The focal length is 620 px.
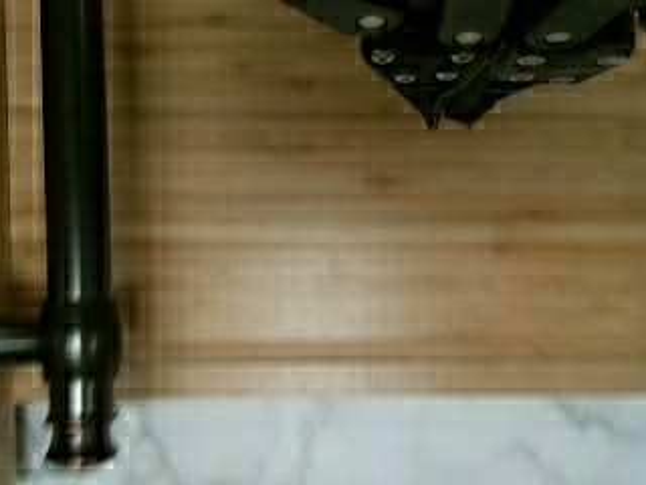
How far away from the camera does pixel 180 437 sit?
0.966 ft

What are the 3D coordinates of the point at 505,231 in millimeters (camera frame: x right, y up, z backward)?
(85, 5, -290)

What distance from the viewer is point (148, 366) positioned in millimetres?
284

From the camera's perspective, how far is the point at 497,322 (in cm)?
28.7

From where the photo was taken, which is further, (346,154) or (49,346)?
(346,154)

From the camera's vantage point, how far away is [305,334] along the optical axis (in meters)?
0.285

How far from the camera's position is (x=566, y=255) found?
290 millimetres

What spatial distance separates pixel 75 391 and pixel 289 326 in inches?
3.92

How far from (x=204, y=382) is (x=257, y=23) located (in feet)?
0.551

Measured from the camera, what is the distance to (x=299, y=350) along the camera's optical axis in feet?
0.934

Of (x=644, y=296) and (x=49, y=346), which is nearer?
(x=49, y=346)

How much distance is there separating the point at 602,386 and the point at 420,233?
4.23 inches

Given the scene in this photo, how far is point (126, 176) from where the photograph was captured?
0.942 ft

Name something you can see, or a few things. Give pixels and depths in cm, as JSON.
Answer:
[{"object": "dark handle bar", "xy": [71, 201], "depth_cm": 22.1}]

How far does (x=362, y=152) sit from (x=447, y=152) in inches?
1.56

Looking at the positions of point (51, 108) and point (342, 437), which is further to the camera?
point (342, 437)

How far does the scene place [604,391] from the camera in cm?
28.4

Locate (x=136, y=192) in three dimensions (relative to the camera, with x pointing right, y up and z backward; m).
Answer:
(-0.086, 0.023, -0.287)
